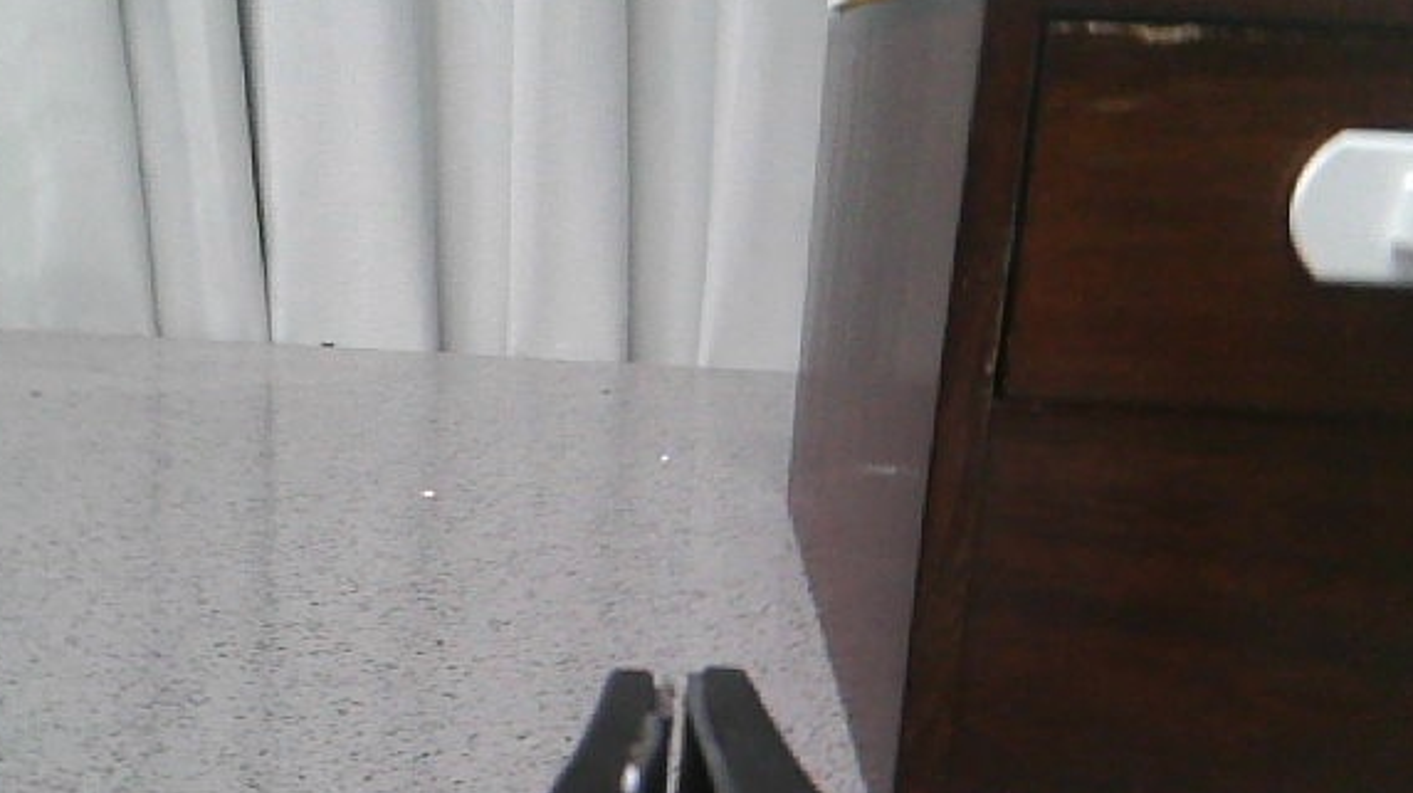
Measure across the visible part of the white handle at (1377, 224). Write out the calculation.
Real span ≈ 3.1 cm
Edge pixels: (1377, 132), (1377, 282)
Span in the image = 282 - 132 = 150 px
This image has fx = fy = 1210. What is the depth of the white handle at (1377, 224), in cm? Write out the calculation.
Distance = focal length × real span / span in the image = 1210 × 3.1 / 150 = 25.0 cm
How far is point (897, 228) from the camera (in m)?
0.328
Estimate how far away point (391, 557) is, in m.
0.468
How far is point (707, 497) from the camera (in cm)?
55.4
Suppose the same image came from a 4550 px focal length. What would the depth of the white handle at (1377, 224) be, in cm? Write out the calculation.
Distance = focal length × real span / span in the image = 4550 × 3.1 / 150 = 94.0 cm
